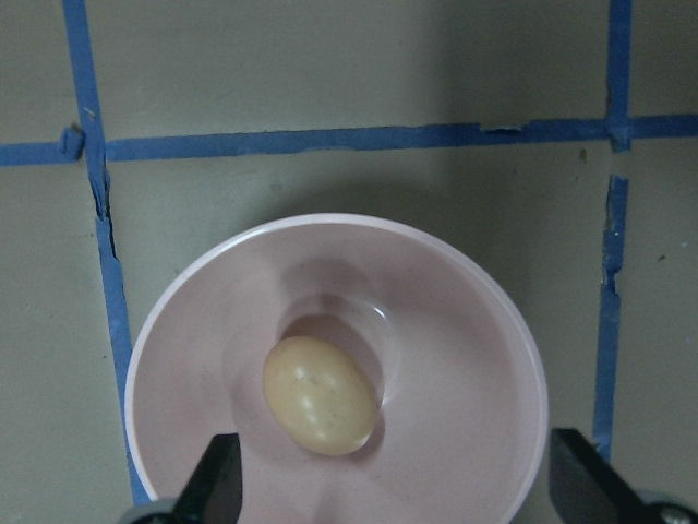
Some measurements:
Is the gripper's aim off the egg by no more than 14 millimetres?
No

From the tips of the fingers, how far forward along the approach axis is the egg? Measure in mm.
53 millimetres

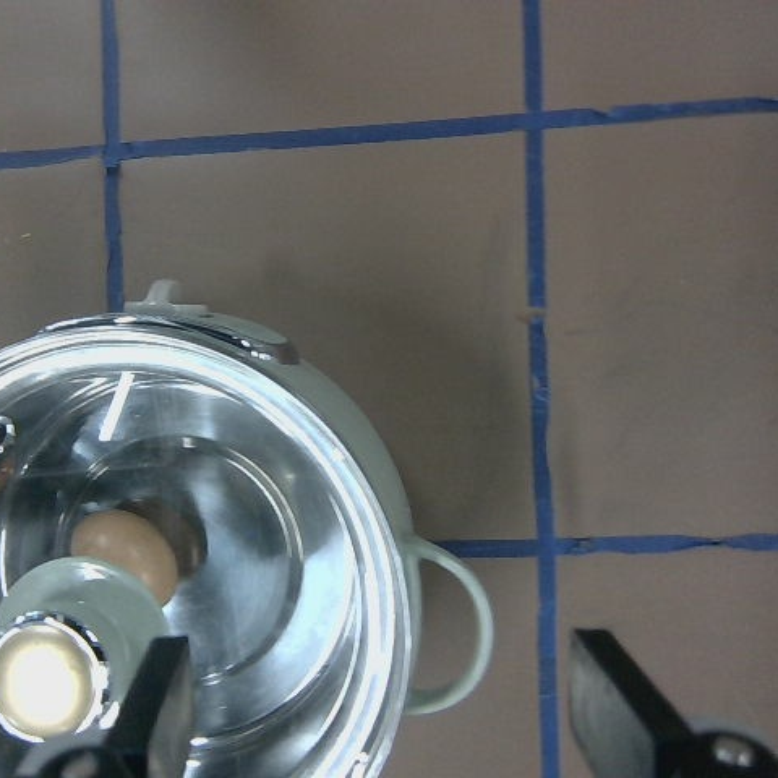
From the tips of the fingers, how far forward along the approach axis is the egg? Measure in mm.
202 millimetres

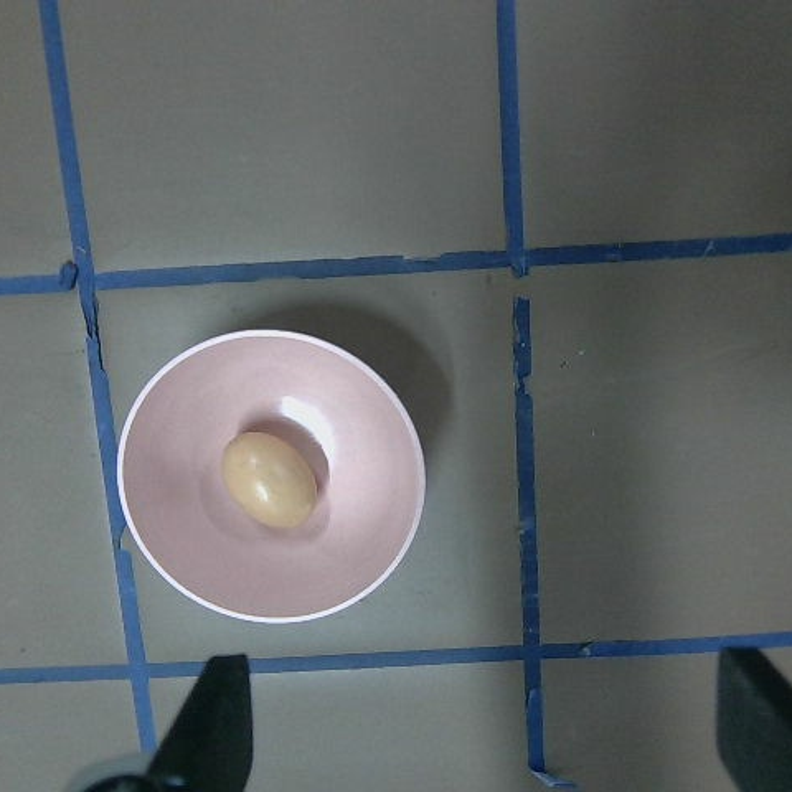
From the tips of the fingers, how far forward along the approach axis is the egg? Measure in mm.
246 millimetres

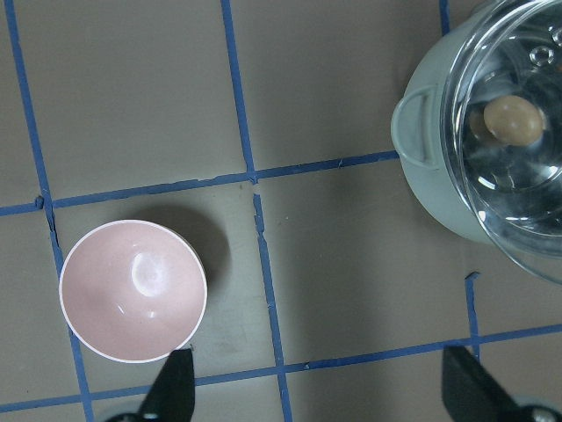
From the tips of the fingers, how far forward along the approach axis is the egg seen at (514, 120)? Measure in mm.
249 millimetres

